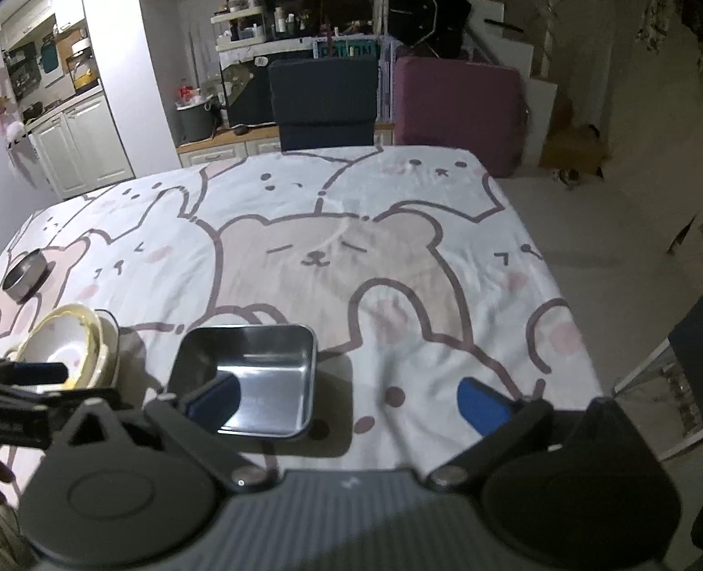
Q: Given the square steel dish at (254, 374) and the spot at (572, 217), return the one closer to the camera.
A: The square steel dish at (254, 374), it seems.
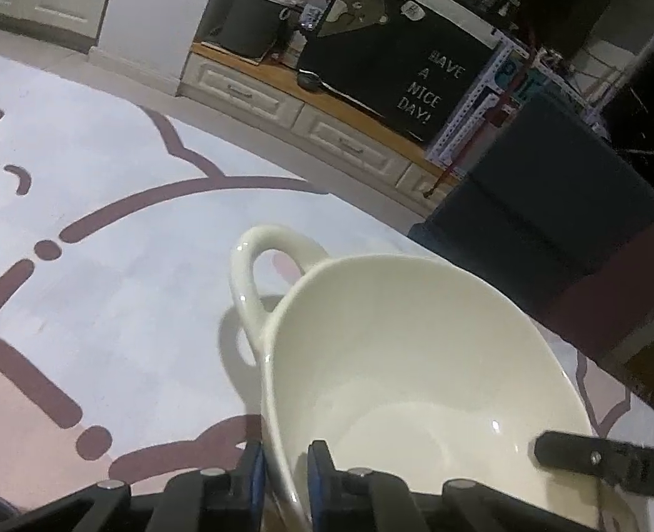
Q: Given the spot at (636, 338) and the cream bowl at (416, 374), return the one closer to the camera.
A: The cream bowl at (416, 374), it seems.
